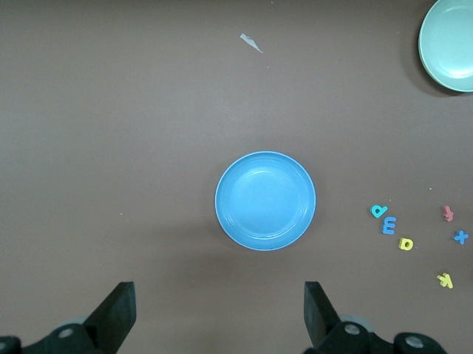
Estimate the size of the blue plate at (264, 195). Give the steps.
True span: about 19.6 cm
Opposite edges: (215, 200), (315, 200)
Apparent span = 315 - 215 = 100 px
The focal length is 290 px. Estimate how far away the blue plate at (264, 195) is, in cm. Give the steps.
Distance = focal length * true span / apparent span = 290 * 19.6 / 100 = 56.8 cm
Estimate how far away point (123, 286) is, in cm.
14.2
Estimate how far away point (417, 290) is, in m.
0.610
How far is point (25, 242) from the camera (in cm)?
57.8
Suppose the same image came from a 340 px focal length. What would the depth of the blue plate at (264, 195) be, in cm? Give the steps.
Distance = focal length * true span / apparent span = 340 * 19.6 / 100 = 66.6 cm
